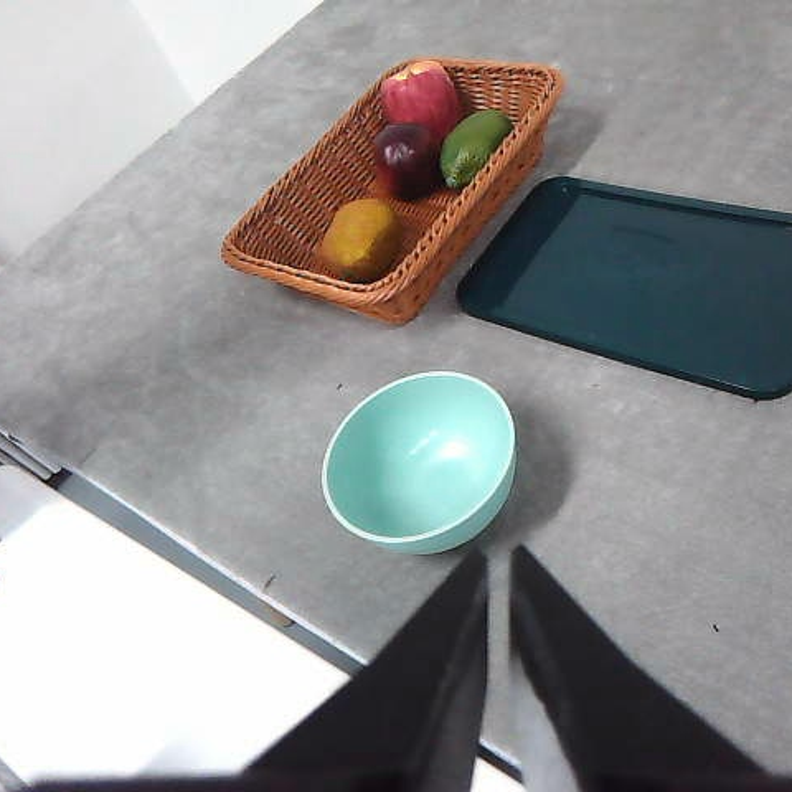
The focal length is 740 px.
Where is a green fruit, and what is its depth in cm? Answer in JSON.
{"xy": [477, 147], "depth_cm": 61.6}
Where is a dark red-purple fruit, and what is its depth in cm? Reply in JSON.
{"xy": [401, 160], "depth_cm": 63.1}
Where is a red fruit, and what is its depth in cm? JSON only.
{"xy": [419, 98], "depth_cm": 66.1}
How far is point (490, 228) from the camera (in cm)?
64.0
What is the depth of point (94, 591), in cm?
50.5
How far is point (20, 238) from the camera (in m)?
1.363
